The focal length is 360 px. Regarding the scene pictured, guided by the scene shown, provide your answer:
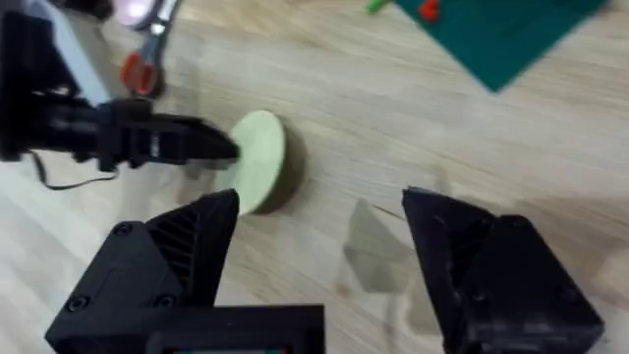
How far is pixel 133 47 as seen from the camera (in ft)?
1.752

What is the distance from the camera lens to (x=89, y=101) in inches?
13.92

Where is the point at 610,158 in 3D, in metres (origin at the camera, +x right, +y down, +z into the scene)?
(0.217, -0.010, 0.267)

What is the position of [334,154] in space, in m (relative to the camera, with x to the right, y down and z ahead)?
(0.016, -0.017, 0.365)

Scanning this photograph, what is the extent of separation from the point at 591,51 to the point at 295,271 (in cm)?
31.9

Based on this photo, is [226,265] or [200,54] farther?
[200,54]

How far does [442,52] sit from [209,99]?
278 mm

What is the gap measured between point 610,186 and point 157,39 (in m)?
0.533

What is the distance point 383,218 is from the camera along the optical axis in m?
0.332

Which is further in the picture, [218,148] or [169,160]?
[218,148]

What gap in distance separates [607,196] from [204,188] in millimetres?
387

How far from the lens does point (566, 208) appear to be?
0.273 m

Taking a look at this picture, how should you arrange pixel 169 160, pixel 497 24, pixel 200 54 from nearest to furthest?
pixel 497 24, pixel 169 160, pixel 200 54

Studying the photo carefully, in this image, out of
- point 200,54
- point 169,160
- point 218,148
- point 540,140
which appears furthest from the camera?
point 200,54

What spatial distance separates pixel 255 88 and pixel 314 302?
0.812ft

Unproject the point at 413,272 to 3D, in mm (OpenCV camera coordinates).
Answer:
(82, 88, 314)

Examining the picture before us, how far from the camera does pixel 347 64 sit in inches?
14.76

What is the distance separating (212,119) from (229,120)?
0.027 metres

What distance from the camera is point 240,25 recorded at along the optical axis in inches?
17.63

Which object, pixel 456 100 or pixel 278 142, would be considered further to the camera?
pixel 278 142

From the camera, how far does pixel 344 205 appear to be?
1.153ft

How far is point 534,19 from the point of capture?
11.92 inches

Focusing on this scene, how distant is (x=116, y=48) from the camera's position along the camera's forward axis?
0.550 metres
